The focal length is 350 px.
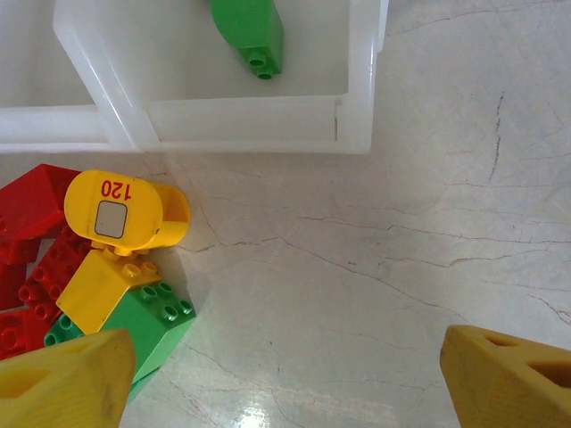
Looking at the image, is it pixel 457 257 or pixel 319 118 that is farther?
pixel 457 257

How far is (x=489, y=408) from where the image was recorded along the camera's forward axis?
7.4 centimetres

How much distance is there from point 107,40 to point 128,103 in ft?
0.092

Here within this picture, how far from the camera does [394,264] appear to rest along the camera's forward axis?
18.4cm

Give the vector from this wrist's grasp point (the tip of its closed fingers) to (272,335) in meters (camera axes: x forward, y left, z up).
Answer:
(0.104, 0.006, -0.033)

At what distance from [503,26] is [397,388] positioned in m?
0.193

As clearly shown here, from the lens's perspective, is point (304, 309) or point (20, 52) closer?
point (304, 309)

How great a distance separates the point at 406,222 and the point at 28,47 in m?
0.275

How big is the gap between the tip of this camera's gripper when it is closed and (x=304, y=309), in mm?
103

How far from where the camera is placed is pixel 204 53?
212 mm

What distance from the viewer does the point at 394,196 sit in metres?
0.185

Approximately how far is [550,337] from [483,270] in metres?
0.042

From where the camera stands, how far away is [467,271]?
6.89 inches

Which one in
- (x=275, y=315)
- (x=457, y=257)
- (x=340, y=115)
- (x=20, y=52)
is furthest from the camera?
(x=20, y=52)

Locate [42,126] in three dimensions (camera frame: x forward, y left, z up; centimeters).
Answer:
(19.0, 13.1, 4.9)

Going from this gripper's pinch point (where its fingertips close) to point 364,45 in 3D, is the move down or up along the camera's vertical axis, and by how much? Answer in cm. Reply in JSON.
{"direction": "up", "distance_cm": 9.7}

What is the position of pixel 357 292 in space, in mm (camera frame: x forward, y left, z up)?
(187, -41, -41)

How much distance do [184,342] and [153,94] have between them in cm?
14.2

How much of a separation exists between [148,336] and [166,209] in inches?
2.62

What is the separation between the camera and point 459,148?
17.9cm

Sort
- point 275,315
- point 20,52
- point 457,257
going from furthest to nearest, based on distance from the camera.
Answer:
1. point 20,52
2. point 275,315
3. point 457,257

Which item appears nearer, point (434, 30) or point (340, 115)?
point (340, 115)

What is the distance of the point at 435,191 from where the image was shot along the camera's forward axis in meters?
0.181

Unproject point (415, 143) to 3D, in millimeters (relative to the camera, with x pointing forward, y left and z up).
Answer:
(184, -71, 38)

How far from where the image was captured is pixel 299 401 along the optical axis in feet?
0.628

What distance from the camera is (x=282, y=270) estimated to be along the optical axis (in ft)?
0.648

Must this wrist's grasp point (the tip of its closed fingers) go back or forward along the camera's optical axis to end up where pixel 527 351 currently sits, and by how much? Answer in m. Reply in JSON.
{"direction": "back", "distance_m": 0.019}
